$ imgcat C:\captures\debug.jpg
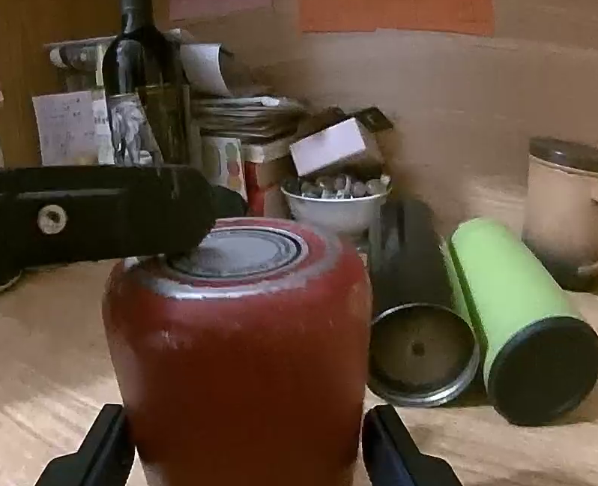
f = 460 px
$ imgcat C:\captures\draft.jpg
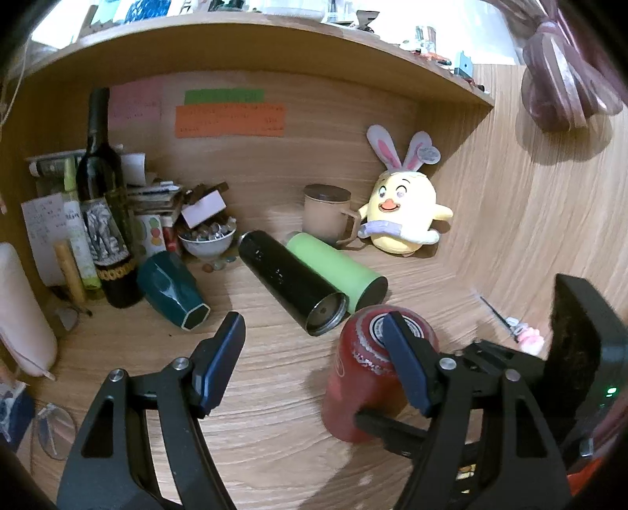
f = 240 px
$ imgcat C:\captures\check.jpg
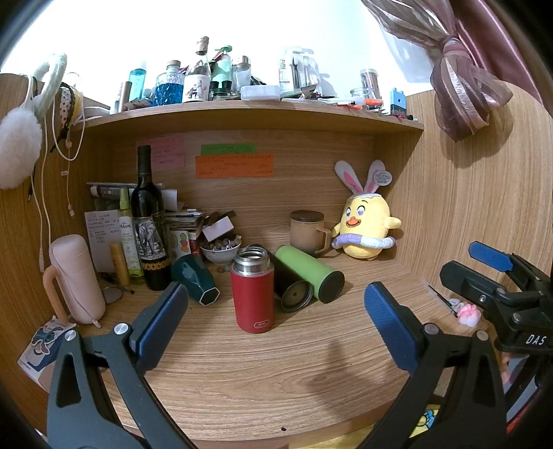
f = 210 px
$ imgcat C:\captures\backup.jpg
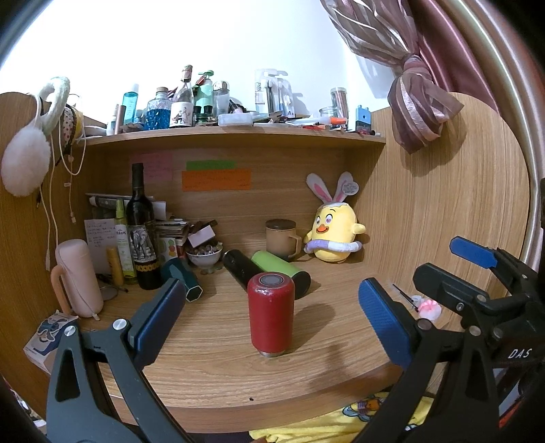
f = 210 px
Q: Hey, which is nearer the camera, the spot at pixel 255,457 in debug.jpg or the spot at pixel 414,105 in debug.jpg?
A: The spot at pixel 255,457 in debug.jpg.
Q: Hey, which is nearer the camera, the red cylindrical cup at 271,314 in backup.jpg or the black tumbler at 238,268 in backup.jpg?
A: The red cylindrical cup.
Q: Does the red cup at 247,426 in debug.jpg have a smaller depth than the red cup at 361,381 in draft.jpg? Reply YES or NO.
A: YES.
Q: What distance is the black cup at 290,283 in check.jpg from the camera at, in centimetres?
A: Approx. 34.0 centimetres.
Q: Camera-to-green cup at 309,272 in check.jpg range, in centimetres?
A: Approx. 38.6 centimetres.
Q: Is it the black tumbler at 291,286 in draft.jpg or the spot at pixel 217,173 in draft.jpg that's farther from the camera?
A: The spot at pixel 217,173 in draft.jpg.
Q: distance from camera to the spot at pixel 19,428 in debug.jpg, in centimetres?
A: Approx. 20.9 centimetres.
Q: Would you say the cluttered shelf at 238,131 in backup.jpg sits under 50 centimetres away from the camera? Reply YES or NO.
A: YES.
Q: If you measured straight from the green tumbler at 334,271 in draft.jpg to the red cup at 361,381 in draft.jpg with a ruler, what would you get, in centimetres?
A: Approx. 21.3 centimetres.
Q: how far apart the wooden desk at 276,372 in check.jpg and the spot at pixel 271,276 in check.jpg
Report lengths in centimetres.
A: Approx. 13.4 centimetres.
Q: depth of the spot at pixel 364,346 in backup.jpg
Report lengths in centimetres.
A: Approx. 27.2 centimetres.
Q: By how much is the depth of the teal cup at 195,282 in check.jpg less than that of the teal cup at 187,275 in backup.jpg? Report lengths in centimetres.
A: 5.6 centimetres.
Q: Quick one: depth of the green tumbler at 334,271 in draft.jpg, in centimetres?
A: Approx. 32.0 centimetres.
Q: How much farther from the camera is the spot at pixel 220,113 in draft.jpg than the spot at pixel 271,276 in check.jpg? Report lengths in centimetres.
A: 7.5 centimetres.
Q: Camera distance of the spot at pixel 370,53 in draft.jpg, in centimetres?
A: Approx. 21.7 centimetres.
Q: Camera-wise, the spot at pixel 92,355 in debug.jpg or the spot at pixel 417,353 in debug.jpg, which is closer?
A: The spot at pixel 417,353 in debug.jpg.
